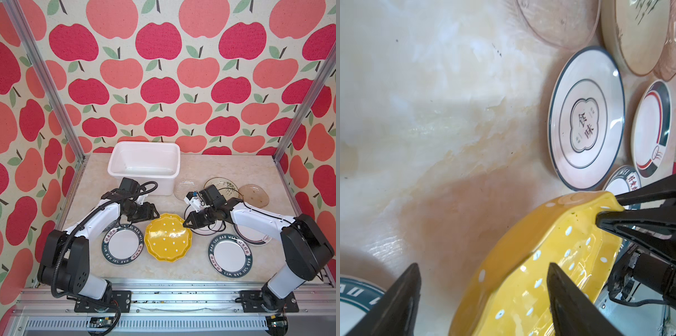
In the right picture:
* **sideways offset of the emblem plate at (x=586, y=119) from fingertips:** Right: 15.7 centimeters
* **in-hand camera vertical offset from the gripper axis to the emblem plate at (x=586, y=119):** Up: 1.8 centimeters
* **gripper approach offset of the emblem plate at (x=586, y=119):** 21.7 centimeters
